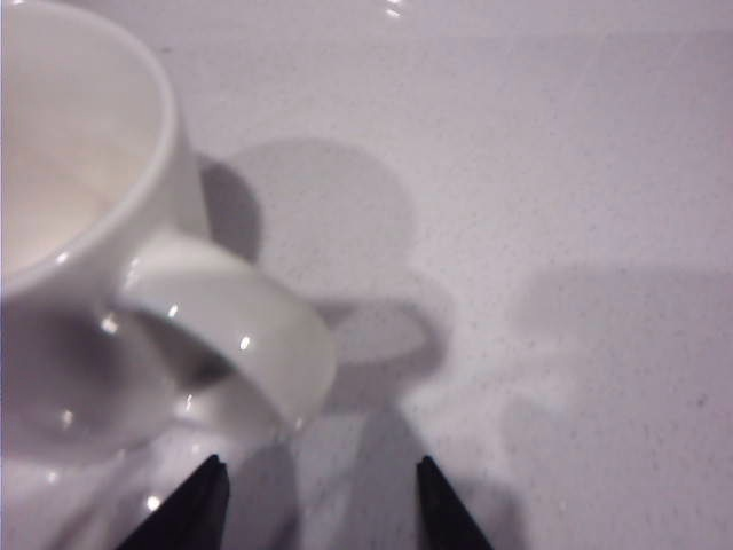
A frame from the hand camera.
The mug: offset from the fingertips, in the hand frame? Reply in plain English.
3.5 cm to the left, 4.0 cm up and 1.3 cm forward in the gripper frame.

